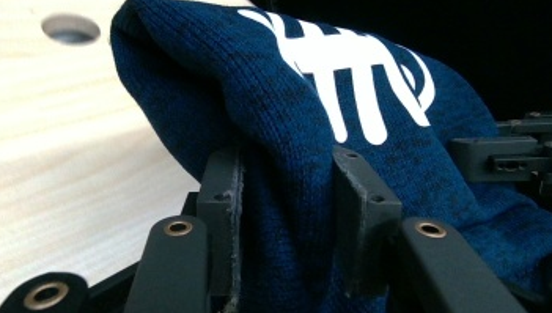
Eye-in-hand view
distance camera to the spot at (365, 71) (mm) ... 142
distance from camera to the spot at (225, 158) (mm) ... 92
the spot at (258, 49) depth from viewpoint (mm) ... 93
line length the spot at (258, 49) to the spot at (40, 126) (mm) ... 217
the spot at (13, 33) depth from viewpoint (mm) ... 278
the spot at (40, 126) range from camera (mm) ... 234
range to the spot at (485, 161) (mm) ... 186
